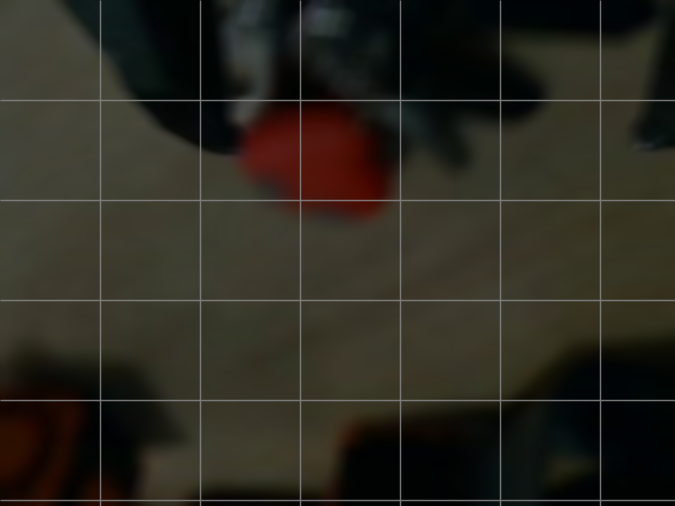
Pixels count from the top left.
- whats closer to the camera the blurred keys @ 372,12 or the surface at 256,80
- The blurred keys @ 372,12
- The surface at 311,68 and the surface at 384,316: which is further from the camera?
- The surface at 384,316
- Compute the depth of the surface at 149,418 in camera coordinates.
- 341 millimetres
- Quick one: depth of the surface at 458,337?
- 249 millimetres
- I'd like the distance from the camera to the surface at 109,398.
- 327 millimetres
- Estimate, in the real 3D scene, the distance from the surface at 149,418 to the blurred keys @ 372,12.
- 262 millimetres
